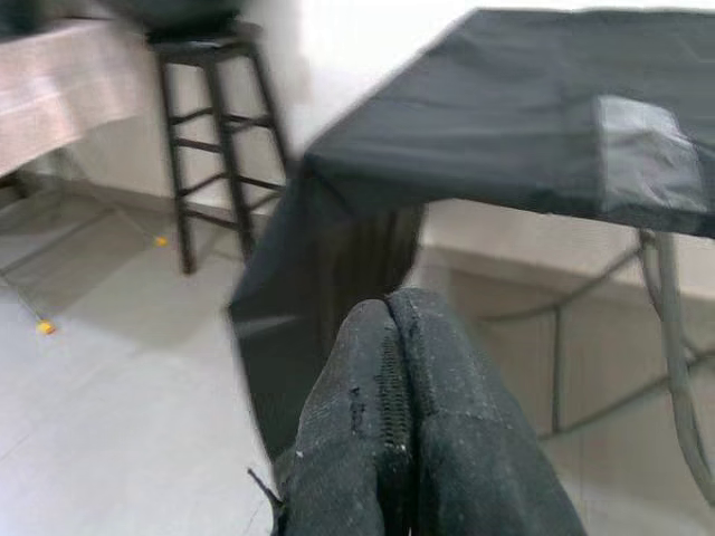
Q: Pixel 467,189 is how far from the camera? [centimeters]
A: Its depth is about 35.4 cm.
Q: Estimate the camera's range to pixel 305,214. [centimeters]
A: About 41.8 cm.
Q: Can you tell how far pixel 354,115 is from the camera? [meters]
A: 0.460 m.
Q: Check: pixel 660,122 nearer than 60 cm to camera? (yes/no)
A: Yes.
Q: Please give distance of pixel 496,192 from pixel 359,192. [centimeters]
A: They're about 11.3 cm apart.
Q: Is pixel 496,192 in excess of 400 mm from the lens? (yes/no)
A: No.
